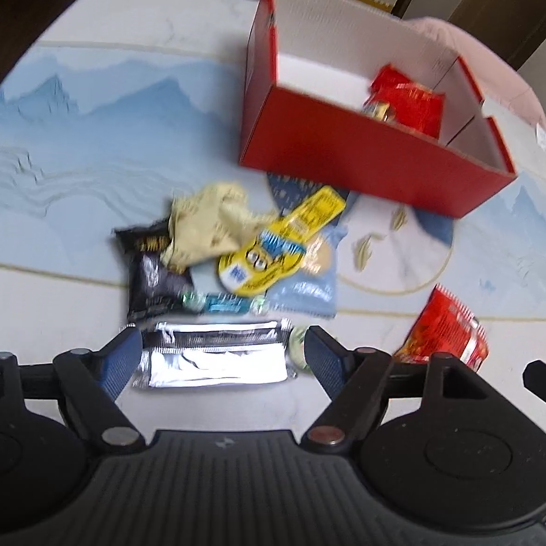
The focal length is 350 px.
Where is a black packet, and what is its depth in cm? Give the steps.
Location: (156, 289)
Opposite edges: (145, 226), (162, 314)
Size in the image = √((162 - 145)² + (314 - 226)²) = 90 px
Real size ≈ 6.5 cm
Distance = focal length · real size / size in the image = 350 · 6.5 / 90 = 25.3 cm
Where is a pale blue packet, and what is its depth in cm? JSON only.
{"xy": [309, 291], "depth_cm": 27.8}
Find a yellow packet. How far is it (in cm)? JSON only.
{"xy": [273, 255], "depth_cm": 27.1}
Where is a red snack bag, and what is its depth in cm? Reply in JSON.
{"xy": [447, 325], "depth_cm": 27.5}
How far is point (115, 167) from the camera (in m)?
0.298
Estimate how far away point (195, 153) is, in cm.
31.8
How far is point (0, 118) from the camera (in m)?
0.296
